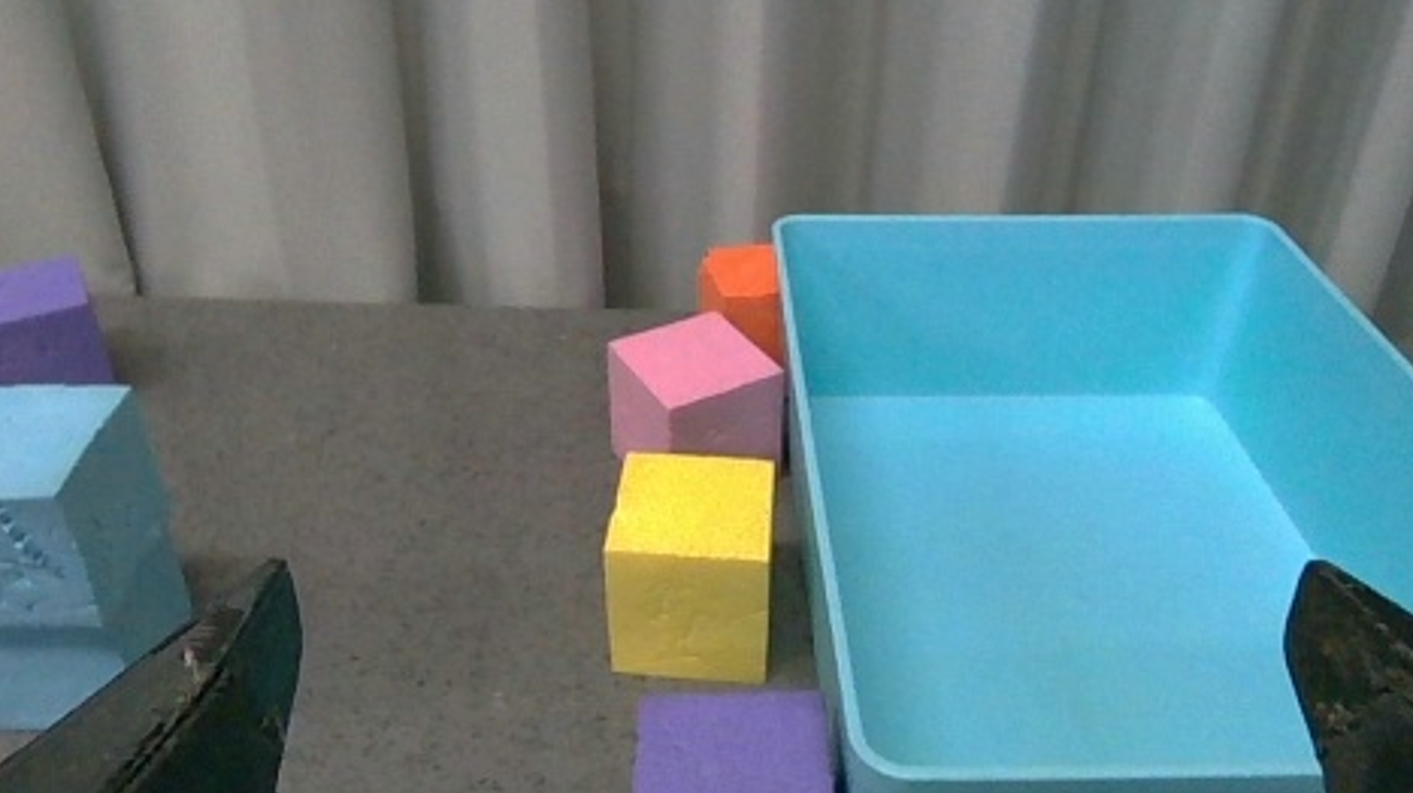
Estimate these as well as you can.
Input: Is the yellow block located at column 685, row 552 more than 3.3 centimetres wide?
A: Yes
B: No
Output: A
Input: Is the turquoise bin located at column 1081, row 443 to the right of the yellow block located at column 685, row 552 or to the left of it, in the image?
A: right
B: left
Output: A
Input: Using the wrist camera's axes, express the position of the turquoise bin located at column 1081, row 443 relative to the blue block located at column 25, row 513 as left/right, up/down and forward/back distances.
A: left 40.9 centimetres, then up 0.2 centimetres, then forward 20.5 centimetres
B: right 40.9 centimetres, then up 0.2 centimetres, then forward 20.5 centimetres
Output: B
